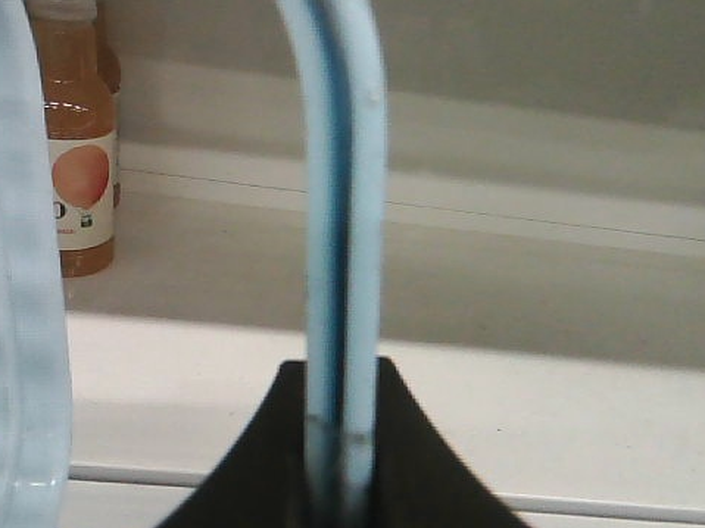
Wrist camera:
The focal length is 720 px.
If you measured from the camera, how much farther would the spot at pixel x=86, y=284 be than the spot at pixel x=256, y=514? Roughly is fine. 0.41 m
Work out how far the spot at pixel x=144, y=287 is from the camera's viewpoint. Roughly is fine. 0.49 m
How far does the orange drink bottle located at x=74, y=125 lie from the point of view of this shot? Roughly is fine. 0.47 m
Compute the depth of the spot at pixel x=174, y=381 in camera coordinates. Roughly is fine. 0.41 m
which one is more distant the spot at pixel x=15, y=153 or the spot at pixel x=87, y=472 The spot at pixel x=87, y=472
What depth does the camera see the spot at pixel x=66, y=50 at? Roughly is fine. 0.45 m
